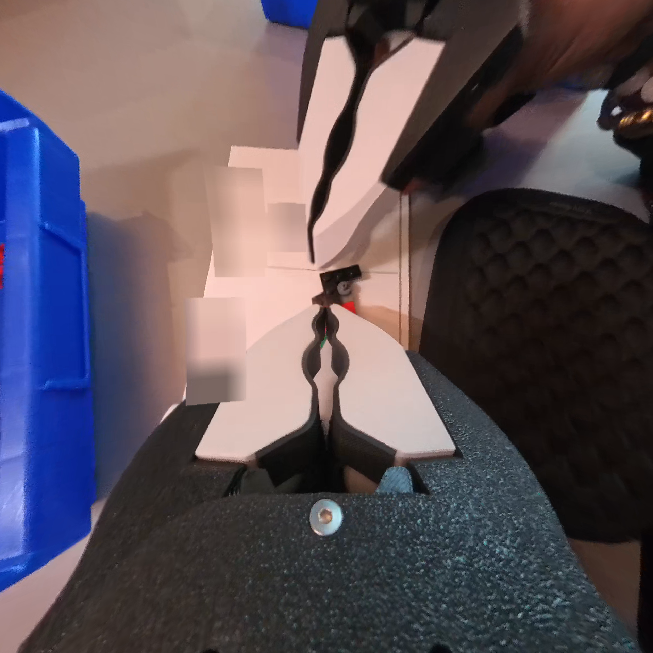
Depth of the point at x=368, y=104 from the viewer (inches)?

About 4.1 in.

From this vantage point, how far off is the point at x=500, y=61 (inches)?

I'd estimate 3.2 in.

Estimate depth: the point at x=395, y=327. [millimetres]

It's about 163 mm away.

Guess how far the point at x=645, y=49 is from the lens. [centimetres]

The camera is 10.7 cm from the point at x=645, y=49.

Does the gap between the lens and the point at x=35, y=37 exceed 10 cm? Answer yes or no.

yes

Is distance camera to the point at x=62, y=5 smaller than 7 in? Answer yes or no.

no

